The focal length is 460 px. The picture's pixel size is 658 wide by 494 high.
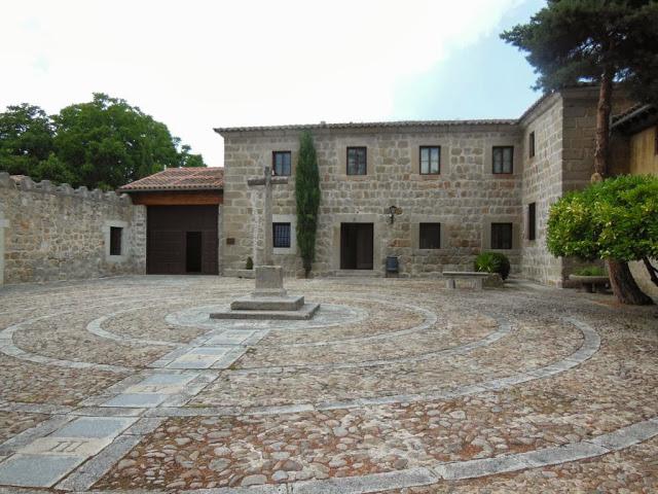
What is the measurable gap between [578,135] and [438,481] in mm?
13148

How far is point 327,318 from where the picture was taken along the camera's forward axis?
8.08 m

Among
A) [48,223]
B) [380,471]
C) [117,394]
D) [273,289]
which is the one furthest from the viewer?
[48,223]

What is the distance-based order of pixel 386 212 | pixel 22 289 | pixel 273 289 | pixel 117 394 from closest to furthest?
pixel 117 394 < pixel 273 289 < pixel 22 289 < pixel 386 212

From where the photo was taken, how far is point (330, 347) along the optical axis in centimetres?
582

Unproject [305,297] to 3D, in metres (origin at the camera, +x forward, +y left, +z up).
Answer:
(11.08, 0.56, -1.23)

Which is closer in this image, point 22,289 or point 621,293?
point 621,293

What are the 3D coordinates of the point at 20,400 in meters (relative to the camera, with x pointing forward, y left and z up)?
(3.82, 2.58, -1.29)

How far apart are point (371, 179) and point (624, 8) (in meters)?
9.92

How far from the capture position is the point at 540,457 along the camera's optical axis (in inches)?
113

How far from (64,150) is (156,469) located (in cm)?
2925

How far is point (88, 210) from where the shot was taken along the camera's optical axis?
1694 cm

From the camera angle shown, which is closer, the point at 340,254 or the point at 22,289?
the point at 22,289

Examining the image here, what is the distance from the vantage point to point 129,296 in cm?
1113

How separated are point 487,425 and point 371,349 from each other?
2.43 m

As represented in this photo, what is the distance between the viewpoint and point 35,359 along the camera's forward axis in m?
5.14

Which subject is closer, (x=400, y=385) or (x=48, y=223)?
(x=400, y=385)

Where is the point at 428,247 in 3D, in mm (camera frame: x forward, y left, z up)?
(17734, -3853, -20)

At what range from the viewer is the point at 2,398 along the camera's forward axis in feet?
12.7

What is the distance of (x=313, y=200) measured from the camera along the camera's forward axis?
17.7m

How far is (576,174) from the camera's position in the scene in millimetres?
13117

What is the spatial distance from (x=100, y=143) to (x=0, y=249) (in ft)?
52.7

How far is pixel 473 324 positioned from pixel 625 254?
2.68 meters
